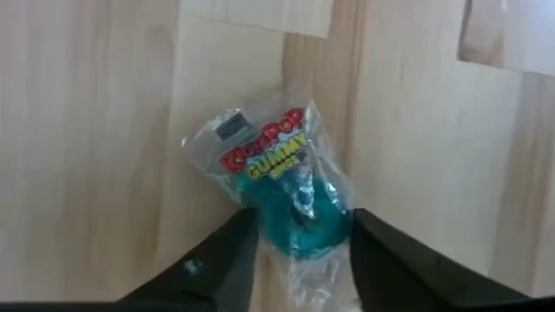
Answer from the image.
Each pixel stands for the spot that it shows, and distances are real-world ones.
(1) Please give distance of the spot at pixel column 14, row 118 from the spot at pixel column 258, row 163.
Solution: Best guess: 6.2cm.
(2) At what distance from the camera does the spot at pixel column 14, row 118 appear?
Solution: I'd say 8.8cm.
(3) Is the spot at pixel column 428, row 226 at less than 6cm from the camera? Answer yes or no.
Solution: No
